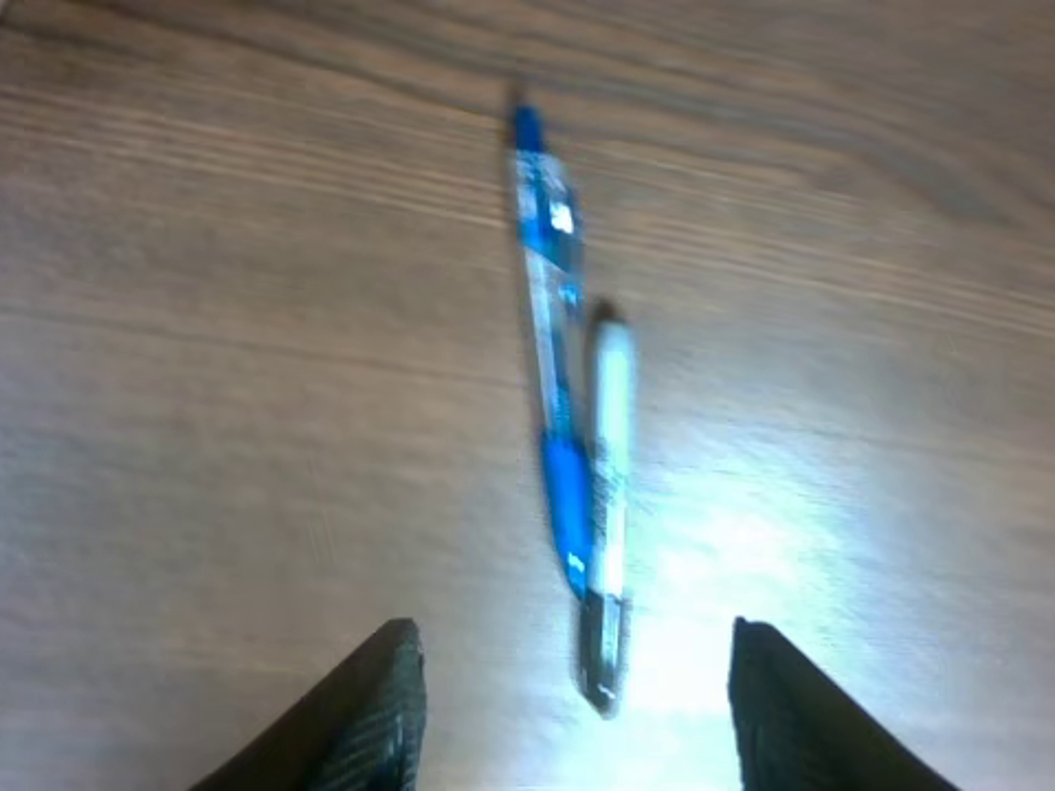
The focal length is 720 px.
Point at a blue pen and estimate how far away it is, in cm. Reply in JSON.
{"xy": [550, 231], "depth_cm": 19.4}
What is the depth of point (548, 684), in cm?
24.7
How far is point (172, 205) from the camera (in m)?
0.18
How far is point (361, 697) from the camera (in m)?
0.07
